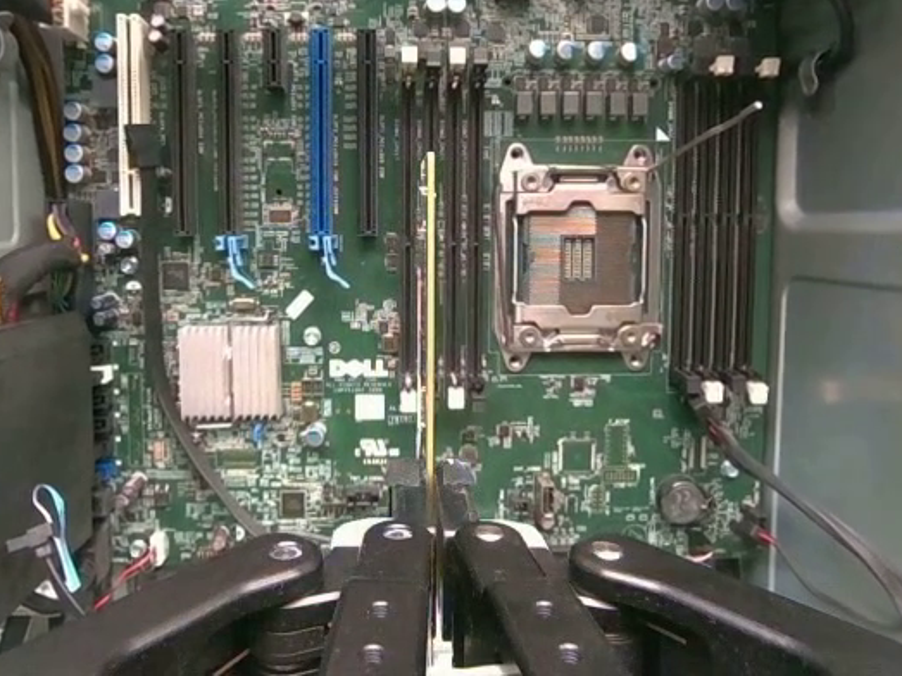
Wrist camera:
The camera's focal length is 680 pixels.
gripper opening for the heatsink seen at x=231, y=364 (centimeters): 4.5
